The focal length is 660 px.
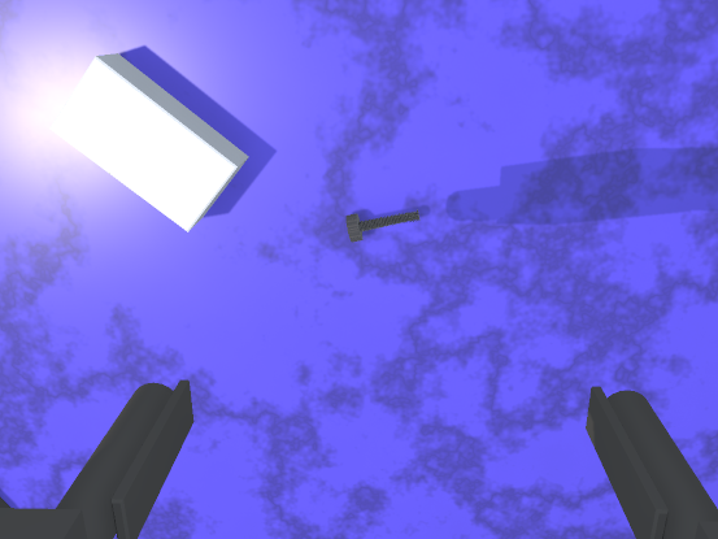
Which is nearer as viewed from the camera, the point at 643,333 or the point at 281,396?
the point at 643,333

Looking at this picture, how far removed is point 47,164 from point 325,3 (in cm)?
14.0

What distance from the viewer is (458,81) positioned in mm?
267

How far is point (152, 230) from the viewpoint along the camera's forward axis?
299 millimetres

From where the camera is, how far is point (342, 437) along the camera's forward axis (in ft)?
1.09

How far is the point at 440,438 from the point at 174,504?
0.15 m

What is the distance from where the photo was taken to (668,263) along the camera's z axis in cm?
28.9

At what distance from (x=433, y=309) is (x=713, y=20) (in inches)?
6.52

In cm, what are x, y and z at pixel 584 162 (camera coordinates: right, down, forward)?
(9.6, -4.5, 27.6)

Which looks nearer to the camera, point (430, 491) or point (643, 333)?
point (643, 333)

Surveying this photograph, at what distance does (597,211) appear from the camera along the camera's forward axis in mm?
283

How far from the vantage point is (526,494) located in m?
0.34

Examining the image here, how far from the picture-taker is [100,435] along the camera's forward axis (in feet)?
1.11

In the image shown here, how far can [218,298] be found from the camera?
308mm

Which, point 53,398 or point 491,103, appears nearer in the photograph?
point 491,103

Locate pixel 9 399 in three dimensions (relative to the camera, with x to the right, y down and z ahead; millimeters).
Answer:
(-175, 65, 335)

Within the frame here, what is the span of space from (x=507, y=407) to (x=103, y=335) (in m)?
0.20

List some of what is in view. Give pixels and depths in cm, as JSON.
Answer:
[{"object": "bolt", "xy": [365, 225], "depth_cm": 28.4}, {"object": "box", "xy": [148, 140], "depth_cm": 26.1}]
